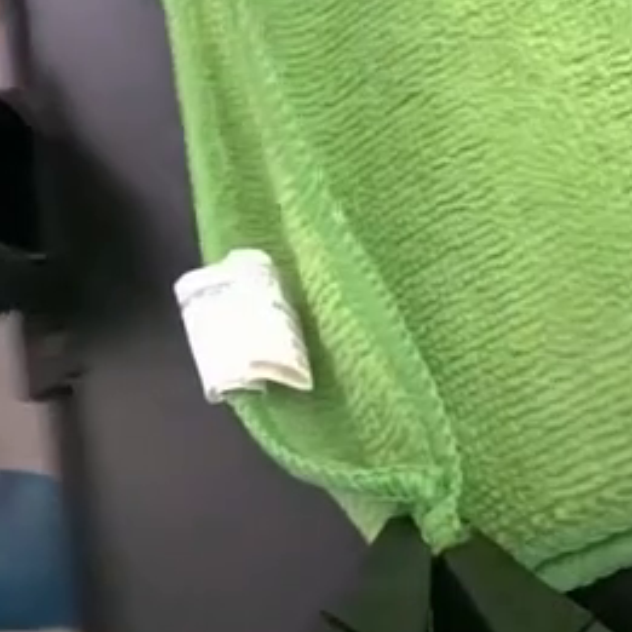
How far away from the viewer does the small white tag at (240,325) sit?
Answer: Roughly 120 mm.
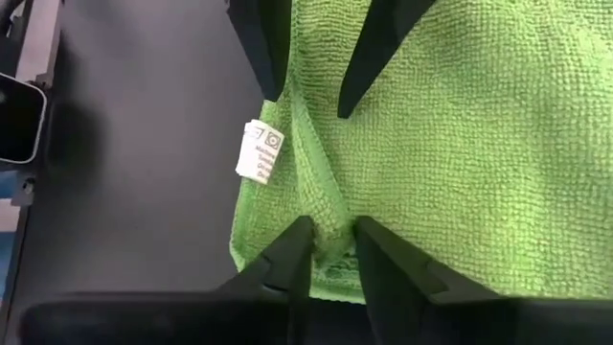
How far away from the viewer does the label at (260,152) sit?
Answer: Roughly 118 mm.
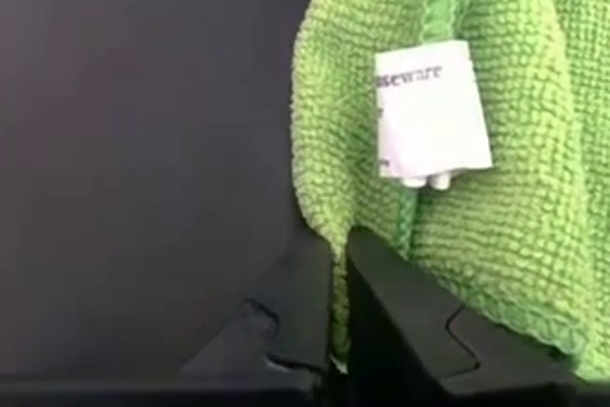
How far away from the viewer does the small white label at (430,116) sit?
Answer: Roughly 102 mm.
